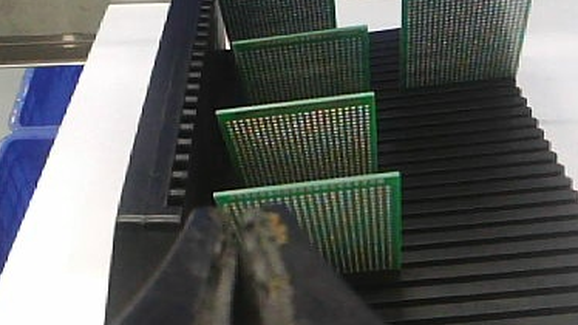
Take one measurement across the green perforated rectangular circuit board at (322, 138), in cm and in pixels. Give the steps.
Physical size ≈ 6.0 cm
Opposite edges: (227, 149), (376, 132)
Size in pixels = √((376 - 227)² + (149 - 132)²) = 150 px
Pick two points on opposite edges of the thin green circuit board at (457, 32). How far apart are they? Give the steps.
Physical size ≈ 6.2 cm
Opposite edges: (400, 38), (526, 25)
Size in pixels = √((526 - 400)² + (38 - 25)²) = 127 px
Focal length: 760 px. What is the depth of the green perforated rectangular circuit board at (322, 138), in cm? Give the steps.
Depth = focal length · physical size / size in pixels = 760 · 6.0 / 150 = 30.4 cm
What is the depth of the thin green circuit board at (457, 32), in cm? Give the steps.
Depth = focal length · physical size / size in pixels = 760 · 6.2 / 127 = 37.1 cm
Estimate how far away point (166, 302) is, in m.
0.09
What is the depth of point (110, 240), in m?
0.36
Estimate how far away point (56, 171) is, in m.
0.41
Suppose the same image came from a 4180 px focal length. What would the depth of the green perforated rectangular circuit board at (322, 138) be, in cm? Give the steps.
Depth = focal length · physical size / size in pixels = 4180 · 6.0 / 150 = 167.2 cm
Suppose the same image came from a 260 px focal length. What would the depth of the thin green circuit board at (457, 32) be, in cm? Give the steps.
Depth = focal length · physical size / size in pixels = 260 · 6.2 / 127 = 12.7 cm
